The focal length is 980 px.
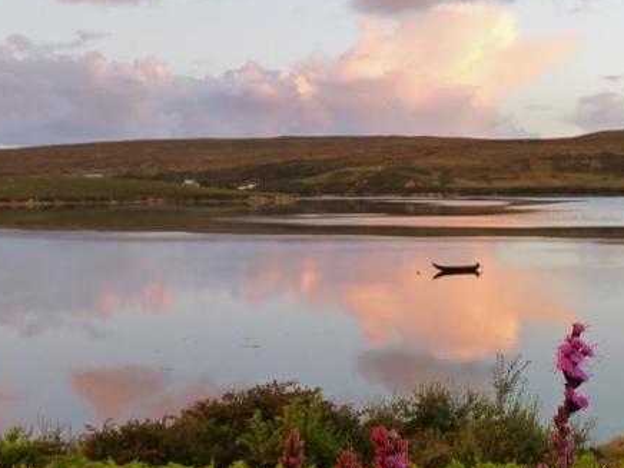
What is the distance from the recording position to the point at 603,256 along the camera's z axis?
4715 centimetres

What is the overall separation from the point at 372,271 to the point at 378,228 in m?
28.6

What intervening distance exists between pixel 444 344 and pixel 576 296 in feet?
30.3

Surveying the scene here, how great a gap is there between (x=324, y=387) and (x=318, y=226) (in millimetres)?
51508

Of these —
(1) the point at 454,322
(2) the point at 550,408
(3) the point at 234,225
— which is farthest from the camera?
(3) the point at 234,225

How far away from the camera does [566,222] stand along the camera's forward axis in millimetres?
75788

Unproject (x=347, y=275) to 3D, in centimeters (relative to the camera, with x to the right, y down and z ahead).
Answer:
(152, 176, 4124)

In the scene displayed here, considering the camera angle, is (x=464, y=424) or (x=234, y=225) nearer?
(x=464, y=424)

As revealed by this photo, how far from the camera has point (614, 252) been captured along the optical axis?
49.3m

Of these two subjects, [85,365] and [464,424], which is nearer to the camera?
[464,424]

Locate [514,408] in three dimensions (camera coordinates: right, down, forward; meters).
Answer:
(2.90, 2.51, 13.68)

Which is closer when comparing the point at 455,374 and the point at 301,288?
the point at 455,374

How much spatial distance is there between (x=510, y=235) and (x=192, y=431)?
51291 millimetres

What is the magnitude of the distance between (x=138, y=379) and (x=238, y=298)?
40.7ft

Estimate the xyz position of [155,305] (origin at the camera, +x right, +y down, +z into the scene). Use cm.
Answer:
(-524, 246, 3404)

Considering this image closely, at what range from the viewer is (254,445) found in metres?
13.0

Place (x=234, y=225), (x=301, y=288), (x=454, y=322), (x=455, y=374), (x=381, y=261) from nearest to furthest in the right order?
(x=455, y=374) → (x=454, y=322) → (x=301, y=288) → (x=381, y=261) → (x=234, y=225)

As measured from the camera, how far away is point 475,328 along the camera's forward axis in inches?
1113

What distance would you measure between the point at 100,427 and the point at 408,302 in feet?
55.4

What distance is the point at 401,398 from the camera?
55.8ft

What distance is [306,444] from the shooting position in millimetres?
12632

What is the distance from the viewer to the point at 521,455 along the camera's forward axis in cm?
1259

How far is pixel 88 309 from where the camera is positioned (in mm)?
33455
